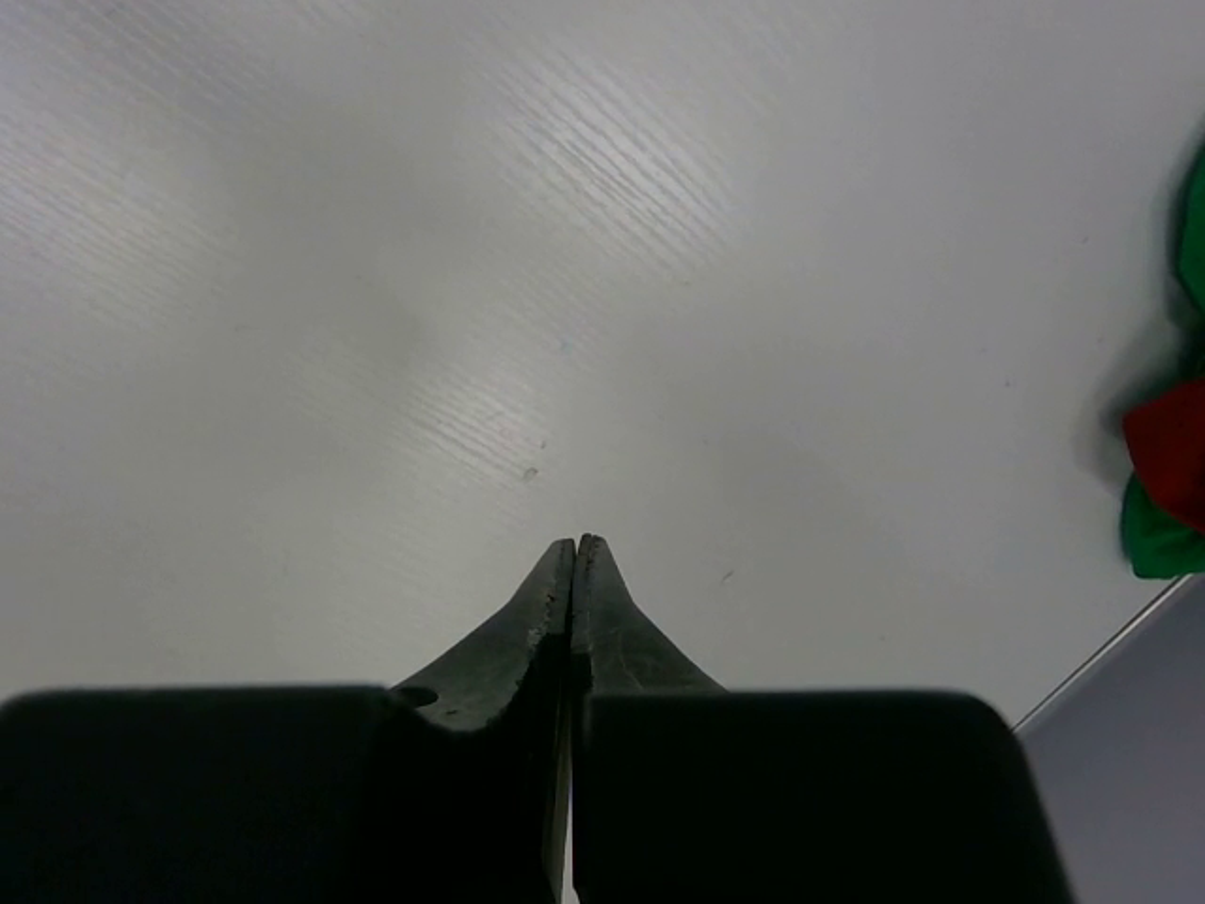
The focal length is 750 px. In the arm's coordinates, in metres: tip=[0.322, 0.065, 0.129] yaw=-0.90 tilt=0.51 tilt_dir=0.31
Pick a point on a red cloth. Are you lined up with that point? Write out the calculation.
Red cloth: at (1164, 428)
Where the gripper would land: (528, 394)
Error right in the image ≈ 0.222 m
Error up in the image ≈ -0.020 m
Image right, in the arm's axes = (cos(yaw), sin(yaw)) = (cos(-0.90), sin(-0.90)) = (0.622, -0.783)
Image up, in the arm's axes = (-sin(yaw), cos(yaw)) = (0.783, 0.622)
Move = error right × image right + error up × image up = 0.222 × (0.622, -0.783) + (-0.020) × (0.783, 0.622) = (0.122, -0.186) m
Target = tip + move = (0.322, 0.065) + (0.122, -0.186) = (0.444, -0.121) m
Length of the move = √(0.122² + (-0.186)²) = 0.222 m
Lined up (within 0.02 m)? 0.222 ≥ 0.02, so no
